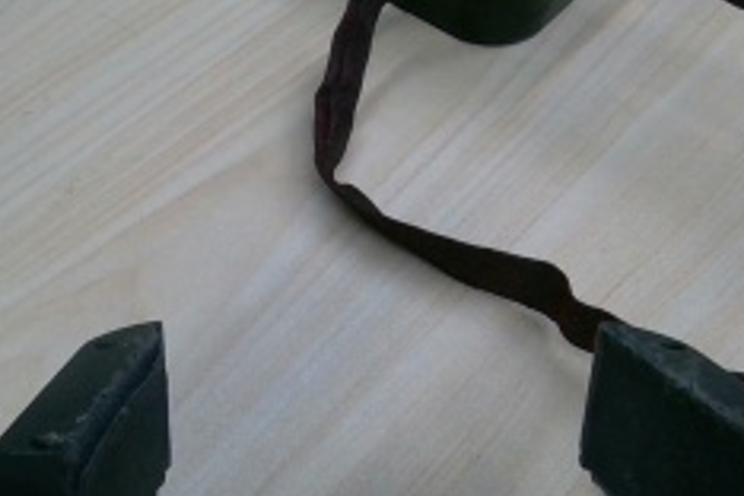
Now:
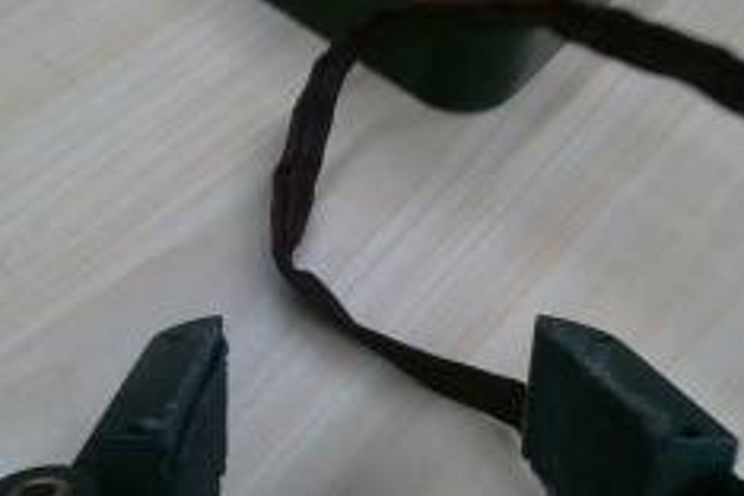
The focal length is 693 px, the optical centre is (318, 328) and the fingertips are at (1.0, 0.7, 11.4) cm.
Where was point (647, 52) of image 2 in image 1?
out of view
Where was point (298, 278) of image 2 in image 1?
[341, 190]
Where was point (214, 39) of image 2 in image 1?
out of view
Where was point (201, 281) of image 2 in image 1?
[251, 197]
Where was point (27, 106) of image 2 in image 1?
[94, 56]
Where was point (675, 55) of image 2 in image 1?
out of view
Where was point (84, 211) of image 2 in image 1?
[145, 141]
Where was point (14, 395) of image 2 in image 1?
[83, 296]
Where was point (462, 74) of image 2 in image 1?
[492, 8]
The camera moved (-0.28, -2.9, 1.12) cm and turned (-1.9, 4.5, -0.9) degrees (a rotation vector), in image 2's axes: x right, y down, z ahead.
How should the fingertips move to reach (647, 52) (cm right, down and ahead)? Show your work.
Match in image 1: out of view, so can't triangulate
Depth ≈ 14.8 cm
Right of the camera = (x - centre x) × depth / focal length = (647 - 318) × 14.8 / 693 = 7.0 cm
Down from the camera = (y - centre y) × depth / focal length = (52 - 328) × 14.8 / 693 = -5.9 cm
From the fingertips = (right, down, depth) - fingertips = (7.0, -5.9, 14.8) - (1.0, 0.7, 11.4) = (6.0, -6.6, 3.4) cm
If I closed now, would that point be between the fingertips? no
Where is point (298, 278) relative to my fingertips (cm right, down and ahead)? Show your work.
Match in image 1: (341, 190)
Lens distortion: small
Corrected for the turn = (341, 190) rotated by (1.9, -4.5, 0.9) degrees = (289, 166)
Disparity in y = 166 - 278 = -112 px
Pixels from centre = 166 - 328 = -162 px
Depth = (focal length × move down - pixels from centre × move ahead) / disparity = (693 × (-2.9) - (-162) × 1.12) / (-112) = (-2009.7 - (-181.44)) / (-112) = -1828.26 / (-112) = 16.3 cm
Right of the camera = (x - centre x) × depth / focal length = (298 - 318) × 16.3 / 693 = -0.5 cm
Down from the camera = (y - centre y) × depth / focal length = (278 - 328) × 16.3 / 693 = -1.2 cm
From the fingertips = (right, down, depth) - fingertips = (-0.5, -1.2, 16.3) - (1.0, 0.7, 11.4) = (-1.5, -1.9, 4.9) cm
If I closed now, would that point be between the fingertips? no
